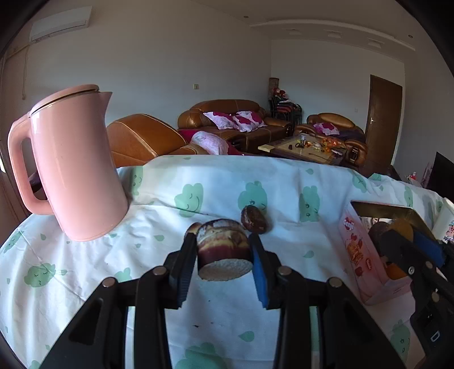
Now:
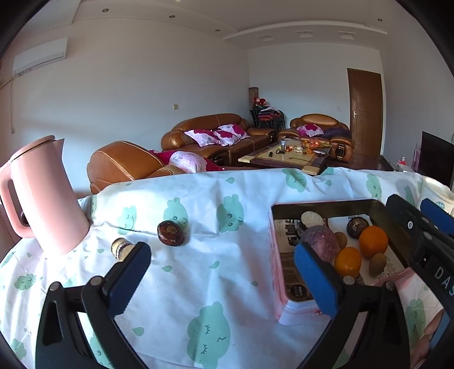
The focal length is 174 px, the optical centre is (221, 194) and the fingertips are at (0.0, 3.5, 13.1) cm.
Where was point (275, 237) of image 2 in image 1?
[366, 230]
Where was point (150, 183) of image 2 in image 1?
[219, 160]
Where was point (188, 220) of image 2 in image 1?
[267, 207]
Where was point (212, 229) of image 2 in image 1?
[294, 218]
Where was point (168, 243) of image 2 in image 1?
[255, 231]
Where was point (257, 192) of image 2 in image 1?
[332, 187]
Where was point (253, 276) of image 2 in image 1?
[343, 264]
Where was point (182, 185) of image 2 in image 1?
[261, 168]
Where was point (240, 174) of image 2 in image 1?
[317, 167]
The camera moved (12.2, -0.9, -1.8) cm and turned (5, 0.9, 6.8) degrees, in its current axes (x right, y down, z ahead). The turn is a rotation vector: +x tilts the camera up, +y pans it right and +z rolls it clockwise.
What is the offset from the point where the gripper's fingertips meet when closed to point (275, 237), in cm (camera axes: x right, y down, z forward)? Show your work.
Match in image 1: (366, 230)
Lens distortion: too large to triangulate
Depth by eye ≈ 17.3 cm
Right of the camera ≈ 5.6 cm
Down from the camera ≈ 4.5 cm
Offset = (right, down, depth) - fingertips = (5.6, 4.5, 17.3) - (0.0, 3.5, 13.1) = (5.6, 1.0, 4.2) cm
Between the fingers? no
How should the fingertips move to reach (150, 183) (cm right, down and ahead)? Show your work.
Match in image 1: (219, 160)
Lens distortion: too large to triangulate
Depth by eye ≈ 30.8 cm
Right of the camera ≈ -13.5 cm
Down from the camera ≈ -2.1 cm
Offset = (right, down, depth) - fingertips = (-13.5, -2.1, 30.8) - (0.0, 3.5, 13.1) = (-13.5, -5.6, 17.7) cm
Between the fingers? no
